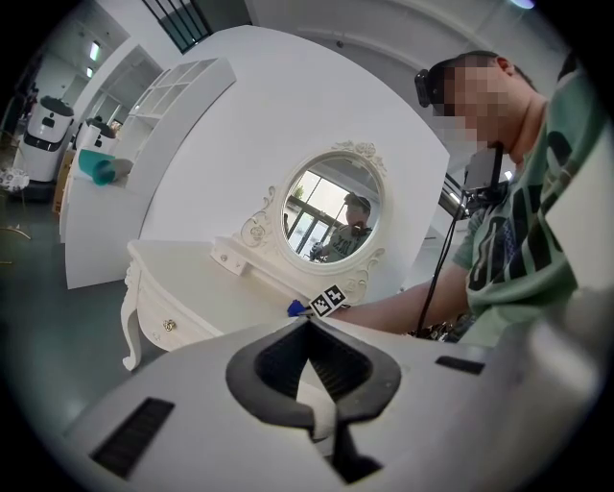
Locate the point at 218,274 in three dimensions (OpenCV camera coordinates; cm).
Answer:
(-32.9, 11.1, 49.7)

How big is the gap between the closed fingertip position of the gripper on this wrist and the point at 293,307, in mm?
451

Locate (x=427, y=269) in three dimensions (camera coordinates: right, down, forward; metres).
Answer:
(3.317, 0.664, 3.234)

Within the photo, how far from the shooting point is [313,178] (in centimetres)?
70.8

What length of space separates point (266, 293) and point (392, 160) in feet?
2.955

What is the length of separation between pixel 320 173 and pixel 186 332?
0.831 m

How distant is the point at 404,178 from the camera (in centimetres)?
64.3

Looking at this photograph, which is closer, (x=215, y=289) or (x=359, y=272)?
(x=215, y=289)

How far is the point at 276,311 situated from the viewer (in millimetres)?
494

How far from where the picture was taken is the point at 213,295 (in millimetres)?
378

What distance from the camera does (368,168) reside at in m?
0.660

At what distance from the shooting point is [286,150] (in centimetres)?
67.1

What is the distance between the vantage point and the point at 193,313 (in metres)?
0.272

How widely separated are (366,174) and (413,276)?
12.447ft

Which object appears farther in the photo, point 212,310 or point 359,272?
point 359,272

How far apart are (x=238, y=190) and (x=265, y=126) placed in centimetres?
41.8

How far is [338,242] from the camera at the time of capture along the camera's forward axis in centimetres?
69.6

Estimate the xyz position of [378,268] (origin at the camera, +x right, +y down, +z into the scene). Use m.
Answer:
(0.361, 0.116, 0.666)

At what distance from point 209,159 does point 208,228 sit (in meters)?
0.440

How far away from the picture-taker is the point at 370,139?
632 millimetres

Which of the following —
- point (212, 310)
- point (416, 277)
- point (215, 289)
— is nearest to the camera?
point (212, 310)

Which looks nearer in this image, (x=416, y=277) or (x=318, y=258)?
(x=318, y=258)

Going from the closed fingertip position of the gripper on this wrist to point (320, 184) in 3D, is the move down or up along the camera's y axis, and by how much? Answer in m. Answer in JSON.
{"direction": "up", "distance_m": 0.366}

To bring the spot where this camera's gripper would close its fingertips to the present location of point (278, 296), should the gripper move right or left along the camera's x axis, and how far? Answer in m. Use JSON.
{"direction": "left", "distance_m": 0.124}

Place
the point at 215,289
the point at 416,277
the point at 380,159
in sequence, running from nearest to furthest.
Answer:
the point at 215,289 < the point at 380,159 < the point at 416,277

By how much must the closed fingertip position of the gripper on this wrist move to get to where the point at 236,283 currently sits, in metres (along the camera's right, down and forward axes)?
(-0.271, 0.095, 0.406)

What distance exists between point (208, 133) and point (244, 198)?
0.625 m
